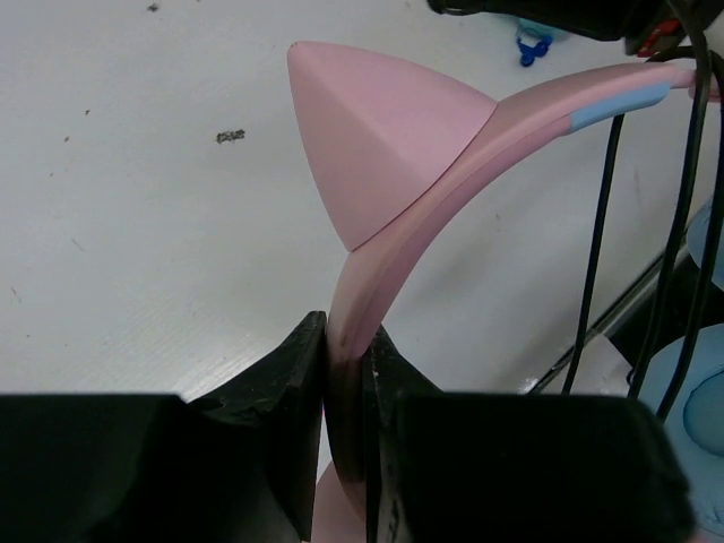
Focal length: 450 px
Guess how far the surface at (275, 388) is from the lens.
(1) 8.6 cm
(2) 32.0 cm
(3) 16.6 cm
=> (1) 8.6 cm
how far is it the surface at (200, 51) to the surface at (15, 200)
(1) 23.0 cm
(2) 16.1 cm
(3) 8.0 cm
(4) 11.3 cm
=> (1) 23.0 cm
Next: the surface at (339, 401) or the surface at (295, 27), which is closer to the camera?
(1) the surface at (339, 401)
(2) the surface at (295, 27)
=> (1) the surface at (339, 401)
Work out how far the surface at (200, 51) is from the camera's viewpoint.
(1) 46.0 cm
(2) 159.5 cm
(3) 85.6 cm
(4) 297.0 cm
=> (1) 46.0 cm
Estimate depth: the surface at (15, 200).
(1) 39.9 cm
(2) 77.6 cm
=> (1) 39.9 cm
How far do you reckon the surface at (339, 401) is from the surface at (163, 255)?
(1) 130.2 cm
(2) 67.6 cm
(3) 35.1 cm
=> (3) 35.1 cm
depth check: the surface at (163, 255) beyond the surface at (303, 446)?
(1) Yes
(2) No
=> (1) Yes
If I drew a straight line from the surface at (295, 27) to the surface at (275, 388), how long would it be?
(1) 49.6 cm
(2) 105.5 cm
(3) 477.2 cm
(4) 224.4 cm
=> (1) 49.6 cm
